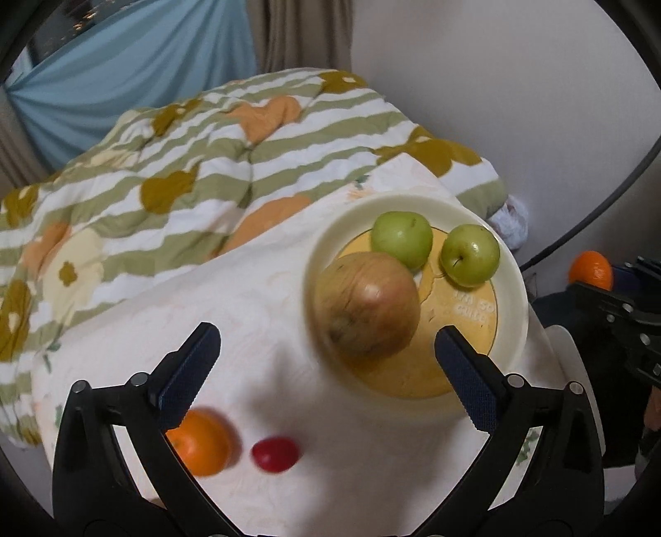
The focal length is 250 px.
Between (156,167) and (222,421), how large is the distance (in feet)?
2.355

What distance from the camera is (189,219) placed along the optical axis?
1.366ft

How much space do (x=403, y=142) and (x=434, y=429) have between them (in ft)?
2.009

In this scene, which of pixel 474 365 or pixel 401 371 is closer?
pixel 474 365

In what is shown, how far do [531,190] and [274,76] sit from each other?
1.027 m

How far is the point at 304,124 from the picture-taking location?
0.657 meters

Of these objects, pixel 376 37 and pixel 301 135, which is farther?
pixel 376 37

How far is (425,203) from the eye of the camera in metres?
0.227

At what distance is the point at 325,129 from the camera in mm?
636

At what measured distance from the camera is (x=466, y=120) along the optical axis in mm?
632

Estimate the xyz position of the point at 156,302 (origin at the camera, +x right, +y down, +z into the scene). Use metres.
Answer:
(-0.173, 0.049, 0.210)

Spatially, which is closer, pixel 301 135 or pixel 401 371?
pixel 401 371

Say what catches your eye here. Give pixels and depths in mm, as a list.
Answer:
- cream plate (512, 298): 183 mm
- table (256, 314): 206 mm
- small red fruit (276, 453): 132 mm
- green apple (402, 238): 185 mm
- brown pear (366, 304): 139 mm

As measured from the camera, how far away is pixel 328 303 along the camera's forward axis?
155 millimetres

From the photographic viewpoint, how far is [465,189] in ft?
1.365

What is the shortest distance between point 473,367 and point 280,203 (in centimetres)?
42.9

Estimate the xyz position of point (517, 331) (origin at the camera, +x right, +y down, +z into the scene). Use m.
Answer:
(0.158, 0.066, 0.162)

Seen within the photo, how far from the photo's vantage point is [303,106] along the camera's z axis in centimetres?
68.6
